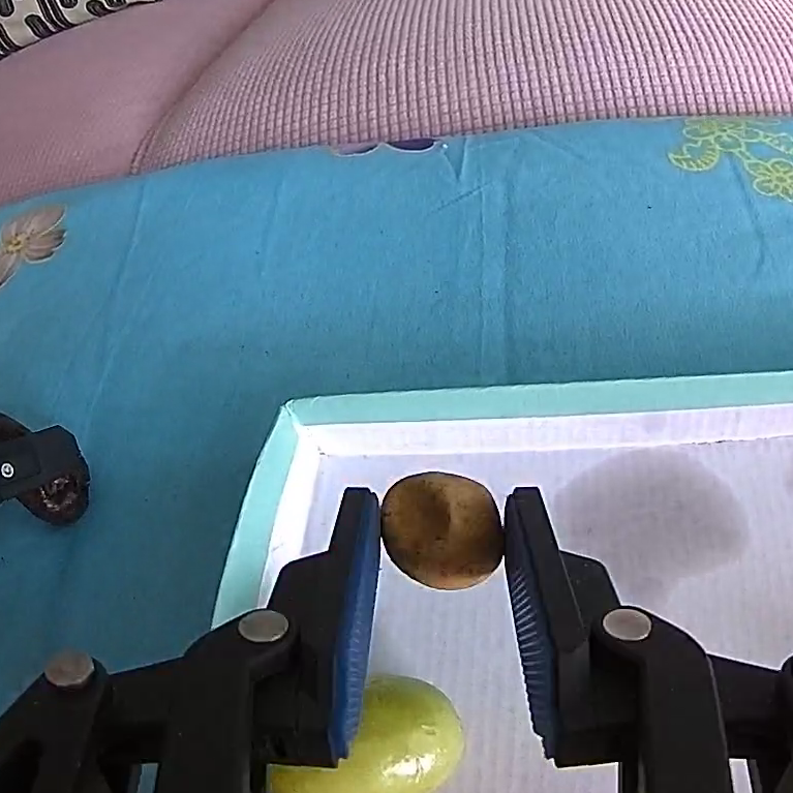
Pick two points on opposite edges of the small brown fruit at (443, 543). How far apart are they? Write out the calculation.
Actual size ~ 2.4 cm
Endpoints: (439, 471), (446, 591)
Size in the image = sqrt((446 - 439)**2 + (591 - 471)**2) = 120 px
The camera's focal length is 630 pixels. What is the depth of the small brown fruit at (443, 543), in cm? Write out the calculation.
Depth = focal length * actual size / size in the image = 630 * 2.4 / 120 = 12.6 cm
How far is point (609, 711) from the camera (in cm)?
6.5
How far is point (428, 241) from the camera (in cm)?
27.7
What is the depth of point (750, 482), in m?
0.178
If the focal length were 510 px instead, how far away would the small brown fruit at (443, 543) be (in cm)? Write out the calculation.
Depth = focal length * actual size / size in the image = 510 * 2.4 / 120 = 10.2 cm
